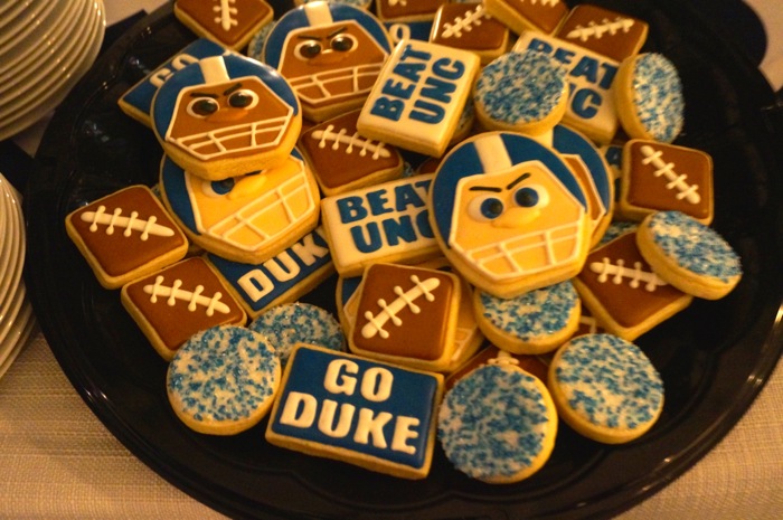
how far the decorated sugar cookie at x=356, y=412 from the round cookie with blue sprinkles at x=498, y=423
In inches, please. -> Approximately 2.9 inches.
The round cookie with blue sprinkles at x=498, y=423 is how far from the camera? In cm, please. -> 51.1 centimeters or so.
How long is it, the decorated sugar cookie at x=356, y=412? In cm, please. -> 8.1 centimeters, roughly.
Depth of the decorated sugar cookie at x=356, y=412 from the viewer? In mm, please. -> It's roughly 520 millimeters from the lens.
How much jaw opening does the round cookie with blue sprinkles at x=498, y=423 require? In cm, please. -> It measures about 6.0 centimeters.
